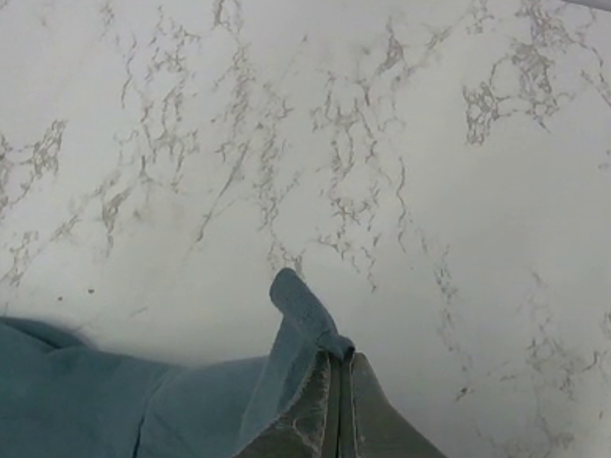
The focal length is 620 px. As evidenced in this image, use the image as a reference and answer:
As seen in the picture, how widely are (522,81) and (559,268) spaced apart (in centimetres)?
14.2

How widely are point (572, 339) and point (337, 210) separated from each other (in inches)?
6.75

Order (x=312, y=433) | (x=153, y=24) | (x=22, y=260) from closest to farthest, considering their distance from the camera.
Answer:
(x=312, y=433) → (x=22, y=260) → (x=153, y=24)

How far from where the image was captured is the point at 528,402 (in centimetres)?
34.4

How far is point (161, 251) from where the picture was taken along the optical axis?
434 millimetres

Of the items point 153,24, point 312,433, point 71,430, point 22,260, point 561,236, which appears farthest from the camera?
point 153,24

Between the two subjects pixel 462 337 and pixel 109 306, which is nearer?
pixel 462 337

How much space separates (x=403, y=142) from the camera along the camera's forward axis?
43.2 cm

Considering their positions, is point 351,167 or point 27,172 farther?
point 27,172

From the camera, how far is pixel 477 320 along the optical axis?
0.370 m

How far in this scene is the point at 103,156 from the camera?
18.79 inches

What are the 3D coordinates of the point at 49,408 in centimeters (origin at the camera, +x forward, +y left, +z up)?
(36.5, 15.1, -10.6)

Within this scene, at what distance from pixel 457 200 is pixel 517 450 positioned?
163 millimetres

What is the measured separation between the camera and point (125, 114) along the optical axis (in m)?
0.490

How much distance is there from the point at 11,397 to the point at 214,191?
0.185 meters

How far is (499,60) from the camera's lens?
445mm

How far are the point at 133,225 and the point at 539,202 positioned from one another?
0.279 m

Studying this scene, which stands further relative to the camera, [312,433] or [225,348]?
[225,348]

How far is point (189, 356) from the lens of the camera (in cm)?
39.7

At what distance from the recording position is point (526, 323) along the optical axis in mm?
363

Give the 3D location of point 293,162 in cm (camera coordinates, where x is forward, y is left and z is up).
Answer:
(44.2, 0.8, 4.6)

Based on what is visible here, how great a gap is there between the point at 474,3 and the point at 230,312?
0.292m

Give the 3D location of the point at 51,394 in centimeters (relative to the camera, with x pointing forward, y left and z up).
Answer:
(37.2, 15.2, -10.0)
